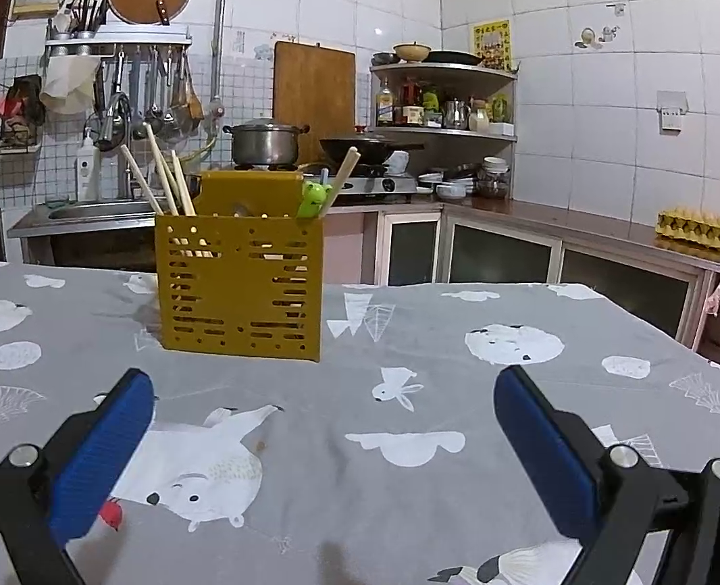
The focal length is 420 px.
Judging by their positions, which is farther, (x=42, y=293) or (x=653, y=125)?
(x=653, y=125)

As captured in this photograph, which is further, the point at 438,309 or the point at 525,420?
the point at 438,309

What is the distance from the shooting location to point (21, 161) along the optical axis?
1138mm

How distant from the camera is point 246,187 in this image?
40.1 centimetres

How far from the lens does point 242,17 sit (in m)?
1.466

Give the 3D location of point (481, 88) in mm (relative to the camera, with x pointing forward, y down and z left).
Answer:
(1898, -1030, -649)

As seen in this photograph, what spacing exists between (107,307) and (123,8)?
1.475 metres

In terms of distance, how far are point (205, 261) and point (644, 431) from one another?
0.398 meters

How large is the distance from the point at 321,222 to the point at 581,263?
116.6 centimetres

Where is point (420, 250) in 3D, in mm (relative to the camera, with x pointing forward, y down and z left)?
(1648, -163, -242)

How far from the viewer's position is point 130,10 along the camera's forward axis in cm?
117.3

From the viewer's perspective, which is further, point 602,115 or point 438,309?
point 602,115

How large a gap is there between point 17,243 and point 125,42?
0.904m

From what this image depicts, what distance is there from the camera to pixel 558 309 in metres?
0.515

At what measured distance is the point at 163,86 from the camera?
53.06 inches

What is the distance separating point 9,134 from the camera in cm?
96.1

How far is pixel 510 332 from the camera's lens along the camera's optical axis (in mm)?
448
